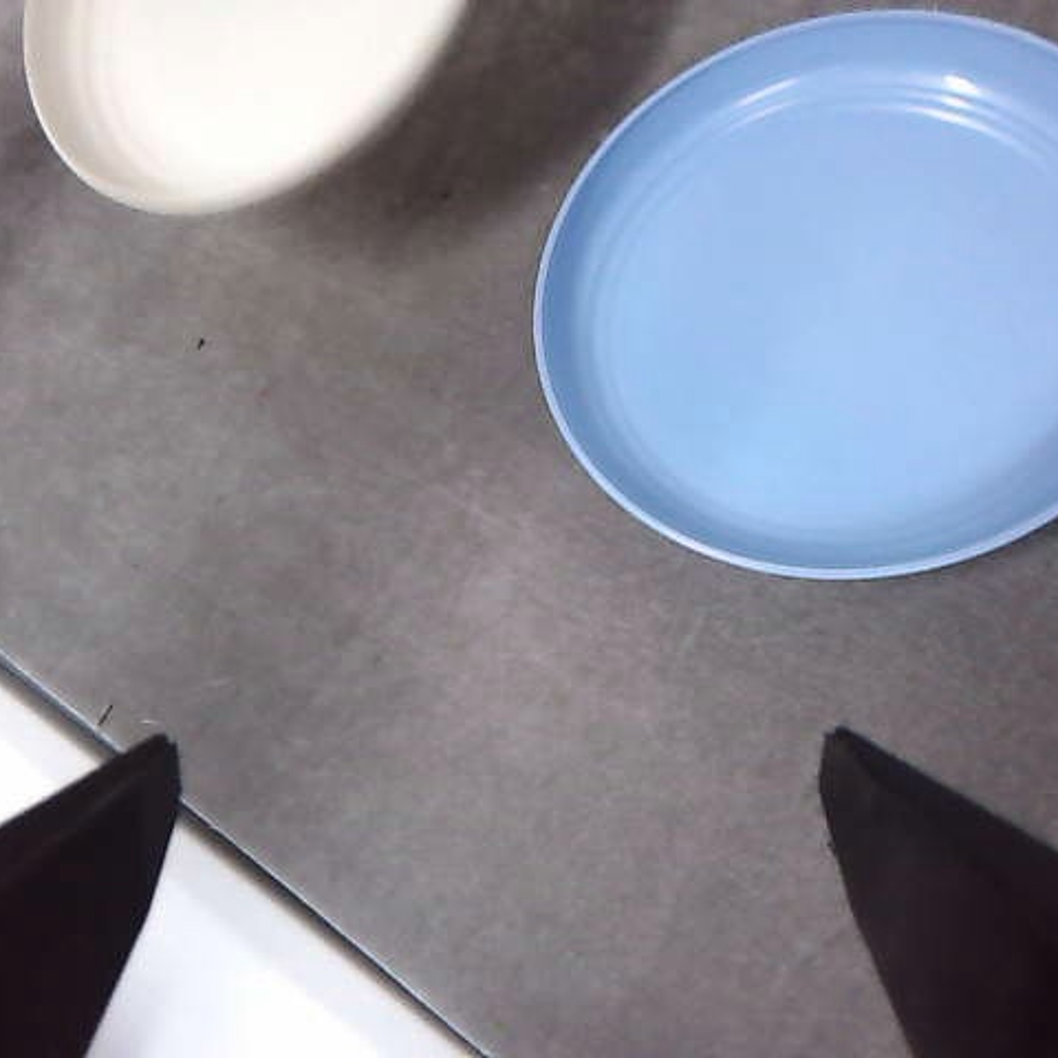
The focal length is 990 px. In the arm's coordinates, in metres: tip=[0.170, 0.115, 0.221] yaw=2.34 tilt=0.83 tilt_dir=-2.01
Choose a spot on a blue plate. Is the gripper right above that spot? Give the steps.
Blue plate: pixel (869, 289)
Where the gripper would land: (740, 865)
Offset right in the image ≈ 0.059 m
Offset up in the image ≈ 0.183 m
Image right, in the arm's axes = (cos(yaw), sin(yaw)) = (cos(2.34), sin(2.34)) = (-0.696, 0.718)
Image up, in the arm's axes = (-sin(yaw), cos(yaw)) = (-0.718, -0.696)
Move = offset right × image right + offset up × image up = 0.059 × (-0.696, 0.718) + 0.183 × (-0.718, -0.696) = (-0.172, -0.085) m
Target = tip + move = (0.170, 0.115) + (-0.172, -0.085) = (-0.002, 0.030) m
Distance to move = √((-0.172)² + (-0.085)²) = 0.192 m
Lined up (within 0.02 m)? 0.192 ≥ 0.02, so no
